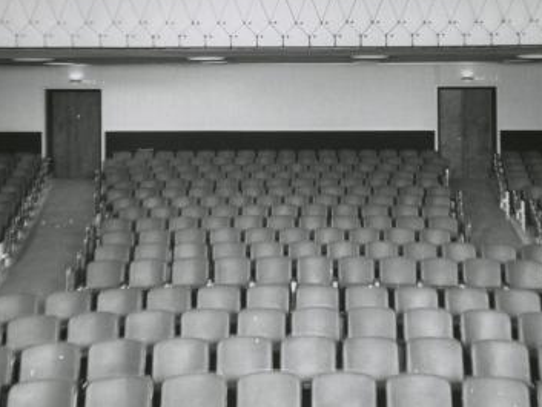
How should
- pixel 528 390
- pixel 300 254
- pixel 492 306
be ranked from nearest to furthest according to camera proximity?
pixel 528 390
pixel 492 306
pixel 300 254

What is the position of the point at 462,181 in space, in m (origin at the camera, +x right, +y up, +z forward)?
(3.65, 0.42, 15.73)

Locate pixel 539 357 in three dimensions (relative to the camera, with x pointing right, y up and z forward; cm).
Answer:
(205, -116, 642)

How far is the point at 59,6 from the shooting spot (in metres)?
13.0

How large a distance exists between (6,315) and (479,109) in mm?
11672

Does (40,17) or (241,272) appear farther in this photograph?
(40,17)

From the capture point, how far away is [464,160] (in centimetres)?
1699

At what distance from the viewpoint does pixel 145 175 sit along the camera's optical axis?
1420cm

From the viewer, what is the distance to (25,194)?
13858mm

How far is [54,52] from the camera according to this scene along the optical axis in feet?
43.1

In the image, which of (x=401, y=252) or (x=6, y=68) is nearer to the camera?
(x=401, y=252)

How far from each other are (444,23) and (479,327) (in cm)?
742

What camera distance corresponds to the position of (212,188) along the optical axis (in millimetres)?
13296

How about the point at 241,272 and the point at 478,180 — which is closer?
the point at 241,272

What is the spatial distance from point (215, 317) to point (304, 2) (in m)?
7.48

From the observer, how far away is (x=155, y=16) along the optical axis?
522 inches

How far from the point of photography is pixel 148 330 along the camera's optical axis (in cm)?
716

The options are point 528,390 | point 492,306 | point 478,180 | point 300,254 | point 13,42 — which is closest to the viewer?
point 528,390

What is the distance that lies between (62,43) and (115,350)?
781 centimetres

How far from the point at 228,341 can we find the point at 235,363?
177mm

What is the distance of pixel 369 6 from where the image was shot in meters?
13.3

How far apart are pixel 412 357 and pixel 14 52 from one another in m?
9.03

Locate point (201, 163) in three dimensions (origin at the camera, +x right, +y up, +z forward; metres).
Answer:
(-1.25, 0.74, 15.06)
